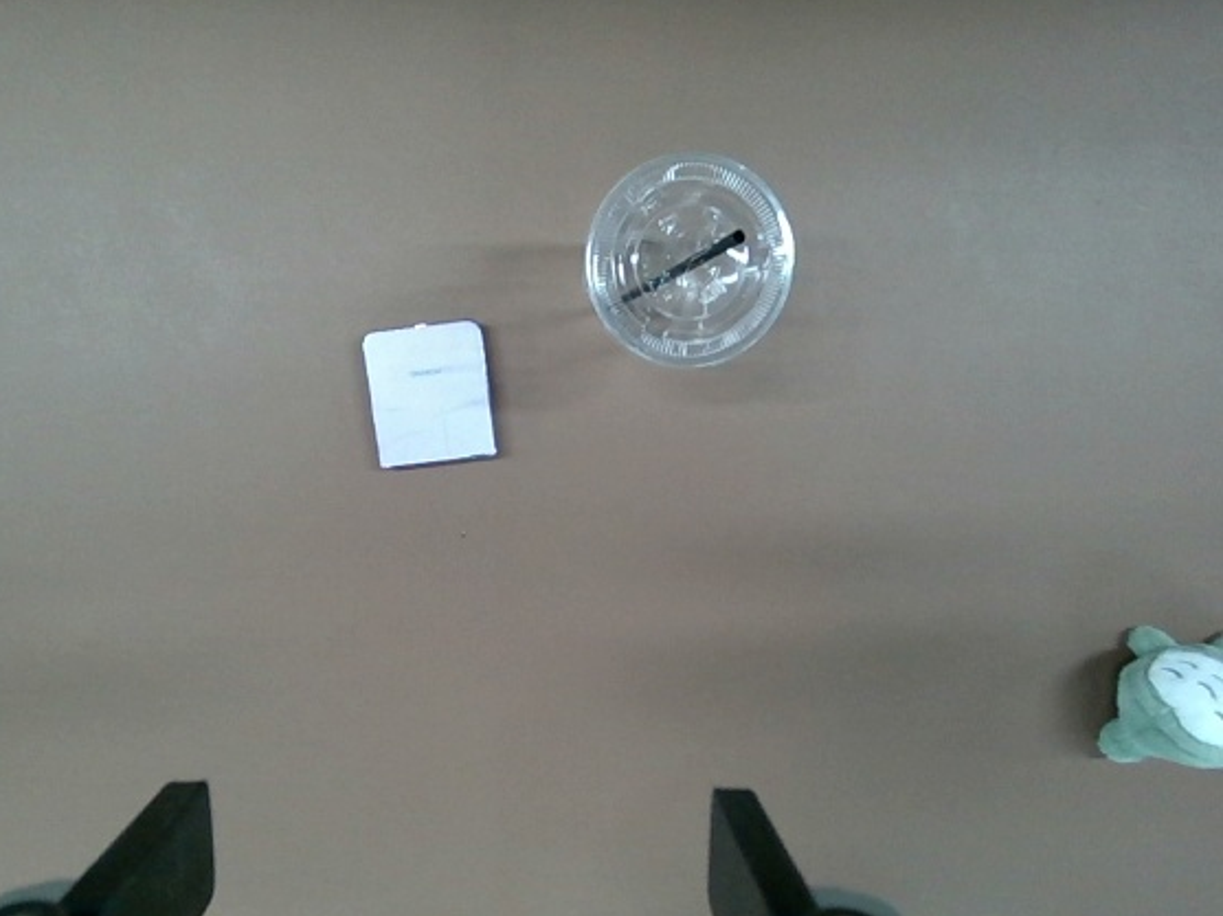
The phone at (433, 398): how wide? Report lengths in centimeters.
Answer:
Looks like 7.6 centimeters.
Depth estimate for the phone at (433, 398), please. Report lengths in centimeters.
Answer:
That's 53.5 centimeters.
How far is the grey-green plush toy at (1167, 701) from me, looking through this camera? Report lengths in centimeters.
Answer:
The camera is 52.6 centimeters from the grey-green plush toy at (1167, 701).
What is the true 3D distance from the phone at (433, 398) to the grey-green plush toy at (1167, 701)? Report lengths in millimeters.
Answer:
It's about 497 millimeters.
